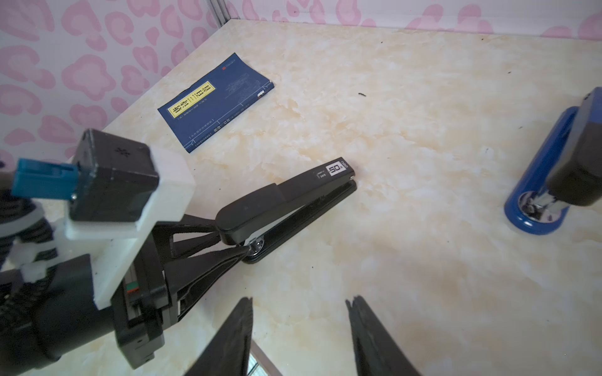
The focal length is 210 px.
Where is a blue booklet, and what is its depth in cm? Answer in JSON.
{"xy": [230, 88], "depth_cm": 39.1}
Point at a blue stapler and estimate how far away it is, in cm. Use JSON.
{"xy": [534, 209], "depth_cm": 18.4}
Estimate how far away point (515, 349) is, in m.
0.153
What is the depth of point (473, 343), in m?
0.159
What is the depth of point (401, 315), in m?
0.178
